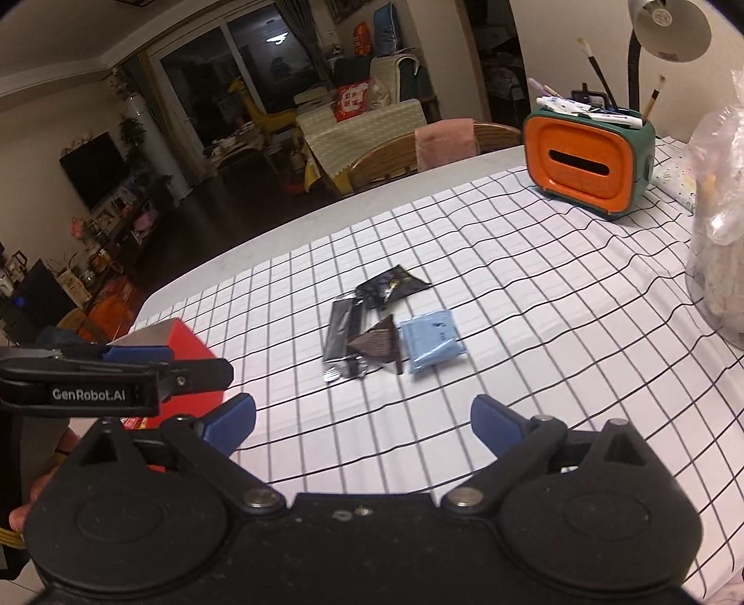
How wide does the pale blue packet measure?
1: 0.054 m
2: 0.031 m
1

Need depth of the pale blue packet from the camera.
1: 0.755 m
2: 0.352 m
2

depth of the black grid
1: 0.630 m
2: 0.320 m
2

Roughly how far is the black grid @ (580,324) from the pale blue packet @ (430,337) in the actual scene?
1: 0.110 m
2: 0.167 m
2

